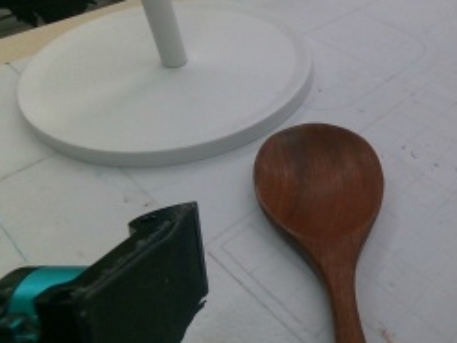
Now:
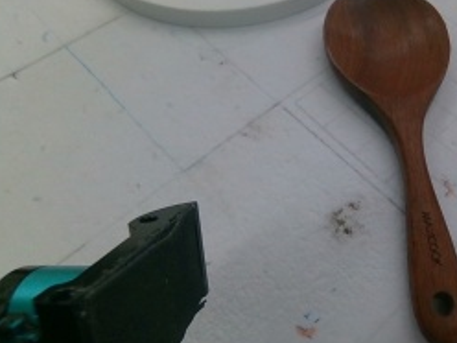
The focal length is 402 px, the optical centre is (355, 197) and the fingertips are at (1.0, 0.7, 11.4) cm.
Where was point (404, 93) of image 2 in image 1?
[336, 233]
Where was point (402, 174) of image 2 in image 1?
[333, 327]
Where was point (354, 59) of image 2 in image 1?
[285, 198]
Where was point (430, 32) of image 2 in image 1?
[363, 166]
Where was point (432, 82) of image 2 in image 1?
[365, 219]
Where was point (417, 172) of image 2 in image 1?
[347, 326]
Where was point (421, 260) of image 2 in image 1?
out of view
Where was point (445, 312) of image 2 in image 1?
out of view
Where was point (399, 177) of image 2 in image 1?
[330, 330]
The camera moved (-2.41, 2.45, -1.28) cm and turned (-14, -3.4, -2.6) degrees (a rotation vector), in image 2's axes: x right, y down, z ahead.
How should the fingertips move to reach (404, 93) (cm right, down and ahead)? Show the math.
Same point in image 1: (336, 233)
Lens distortion: small
Corrected for the turn = (336, 233) rotated by (14, 3.4, 2.6) degrees = (361, 134)
Parallax in x = 361 - 404 = -43 px
Pixels from centre = 361 - 355 = 6 px
Depth = (focal length * move right - pixels from centre * move ahead) / parallax = (402 * (-2.41) - 6 * (-1.28)) / (-43) = (-968.82 - (-7.68)) / (-43) = -961.14 / (-43) = 22.4 cm
Right of the camera = (x - centre x) * depth / focal length = (404 - 355) * 22.4 / 402 = 2.7 cm
Down from the camera = (y - centre y) * depth / focal length = (93 - 197) * 22.4 / 402 = -5.8 cm
Offset = (right, down, depth) - fingertips = (2.7, -5.8, 22.4) - (1.0, 0.7, 11.4) = (1.7, -6.5, 11.0) cm
Between the fingers? no
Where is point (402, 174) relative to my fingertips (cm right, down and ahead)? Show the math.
Same point in image 1: (333, 327)
Lens distortion: small
Corrected for the turn = (333, 327) rotated by (14, 3.4, 2.6) degrees = (354, 224)
Parallax in y = 224 - 174 = 50 px
Pixels from centre = 224 - 197 = 27 px
Depth = (focal length * move down - pixels from centre * move ahead) / parallax = (402 * 2.45 - 27 * (-1.28)) / 50 = (984.9 - (-34.56)) / 50 = 1019.46 / 50 = 20.4 cm
Right of the camera = (x - centre x) * depth / focal length = (402 - 355) * 20.4 / 402 = 2.4 cm
Down from the camera = (y - centre y) * depth / focal length = (174 - 197) * 20.4 / 402 = -1.2 cm
Offset = (right, down, depth) - fingertips = (2.4, -1.2, 20.4) - (1.0, 0.7, 11.4) = (1.4, -1.9, 9.0) cm
Between the fingers? no
